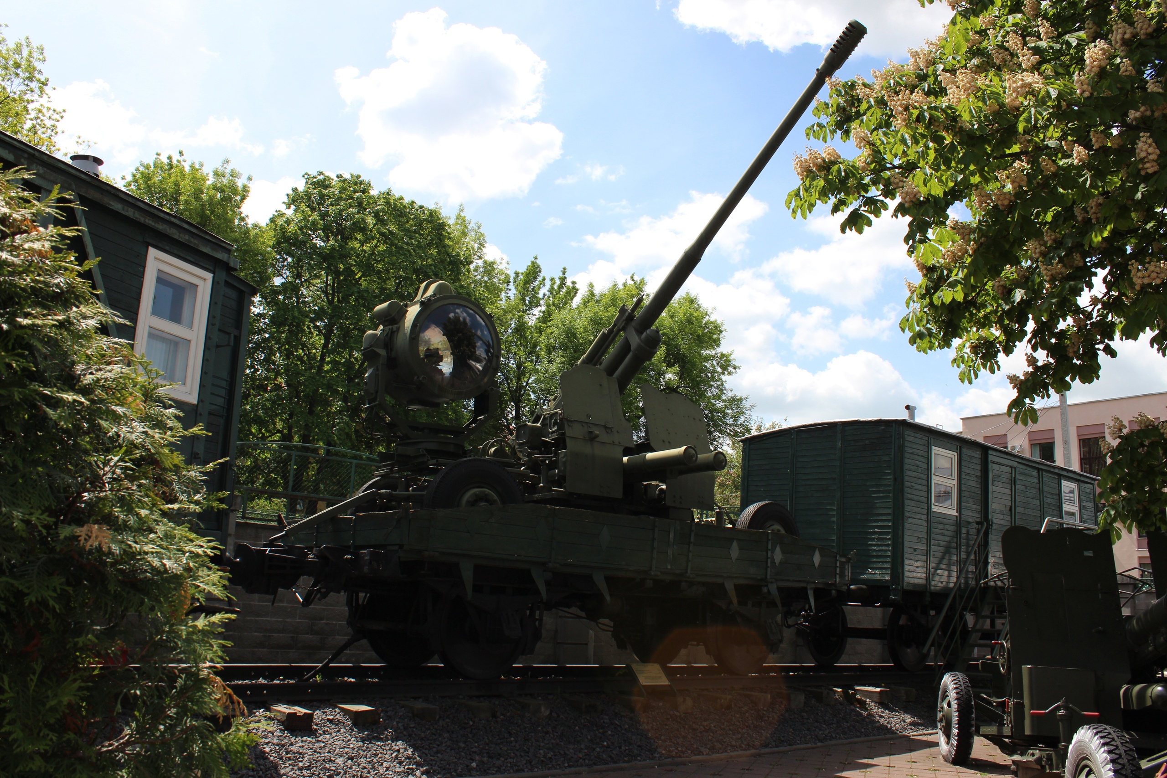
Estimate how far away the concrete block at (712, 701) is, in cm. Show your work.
Opposite edges: (696, 697), (732, 700)
True size ≈ 33.6 cm
Size in the image = √((732 − 696)² + (700 − 697)²) = 36 px
Focal length ≈ 840 px
Depth = focal length × true size ÷ size in the image = 840 × 33.6 ÷ 36 = 784.0 cm
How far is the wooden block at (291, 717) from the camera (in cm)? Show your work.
Opposite edges: (268, 709), (313, 714)
True size ≈ 29.5 cm
Size in the image = √((313 − 268)² + (714 − 709)²) = 45 px
Depth = focal length × true size ÷ size in the image = 840 × 29.5 ÷ 45 = 550.7 cm
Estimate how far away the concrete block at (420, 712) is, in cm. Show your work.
Opposite edges: (402, 703), (438, 712)
True size ≈ 27.7 cm
Size in the image = √((438 − 402)² + (712 − 703)²) = 37 px
Depth = focal length × true size ÷ size in the image = 840 × 27.7 ÷ 37 = 628.9 cm
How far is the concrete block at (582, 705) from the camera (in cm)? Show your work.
Opposite edges: (565, 701), (601, 707)
True size ≈ 30.4 cm
Size in the image = √((601 − 565)² + (707 − 701)²) = 36 px
Depth = focal length × true size ÷ size in the image = 840 × 30.4 ÷ 36 = 709.3 cm
